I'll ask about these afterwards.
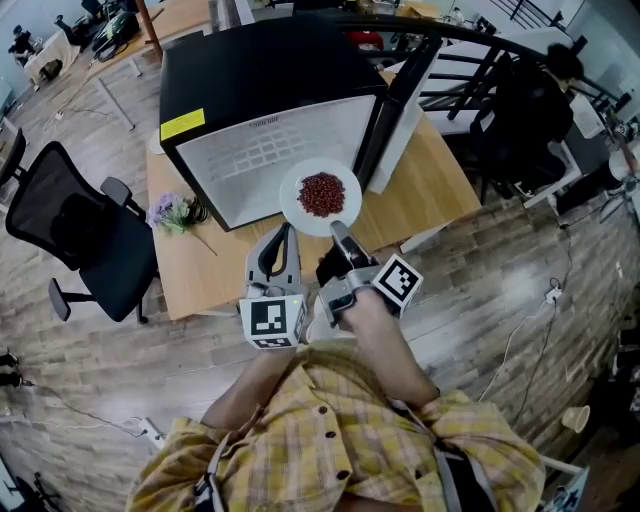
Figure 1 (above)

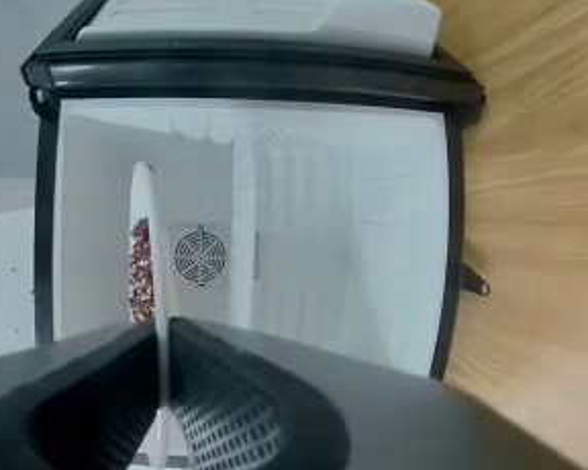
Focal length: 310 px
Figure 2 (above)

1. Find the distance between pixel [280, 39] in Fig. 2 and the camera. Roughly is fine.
Approximately 248mm.
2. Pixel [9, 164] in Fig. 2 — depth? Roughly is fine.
Approximately 2424mm.
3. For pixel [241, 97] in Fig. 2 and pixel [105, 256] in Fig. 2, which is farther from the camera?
Pixel [105, 256] in Fig. 2.
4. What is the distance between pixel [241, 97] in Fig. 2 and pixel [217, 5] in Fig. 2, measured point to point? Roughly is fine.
Approximately 176mm.
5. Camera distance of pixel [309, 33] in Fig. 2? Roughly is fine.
Approximately 255mm.
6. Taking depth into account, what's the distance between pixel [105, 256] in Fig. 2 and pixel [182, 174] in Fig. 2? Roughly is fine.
Approximately 171mm.
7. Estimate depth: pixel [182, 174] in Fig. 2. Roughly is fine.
Approximately 442mm.
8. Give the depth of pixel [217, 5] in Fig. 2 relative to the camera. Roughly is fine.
Approximately 320mm.
